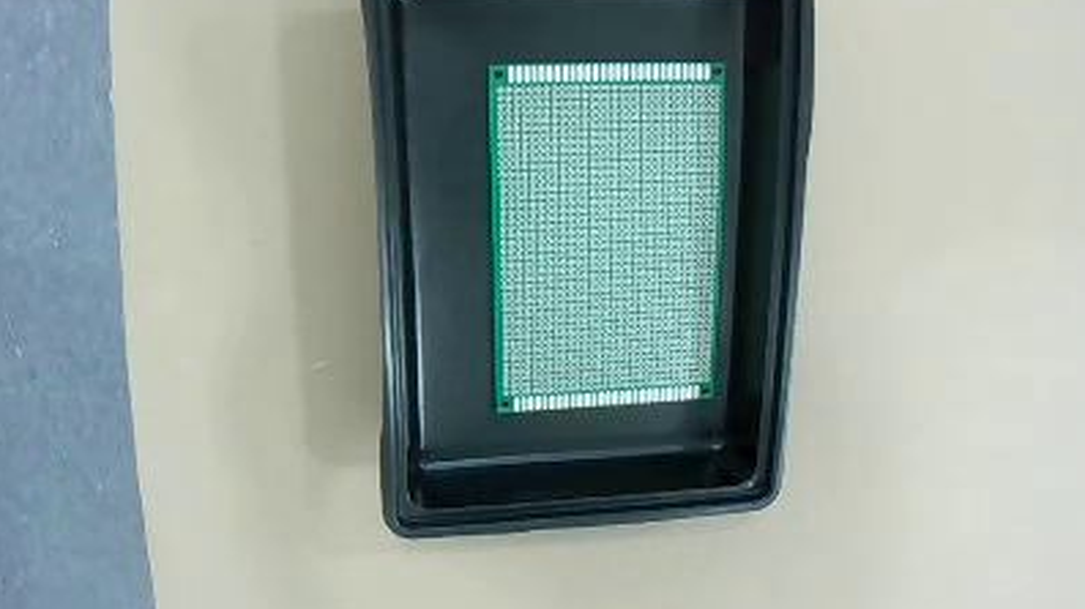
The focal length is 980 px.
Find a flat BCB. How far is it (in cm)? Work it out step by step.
Pixel: (605, 238)
Endpoints: (608, 64), (608, 405)
Size in the image = 405 − 64 = 341 px
Real size ≈ 11.8 cm
Distance = focal length × real size / size in the image = 980 × 11.8 / 341 = 33.9 cm
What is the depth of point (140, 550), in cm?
132.9
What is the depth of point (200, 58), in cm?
29.9
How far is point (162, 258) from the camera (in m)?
0.32
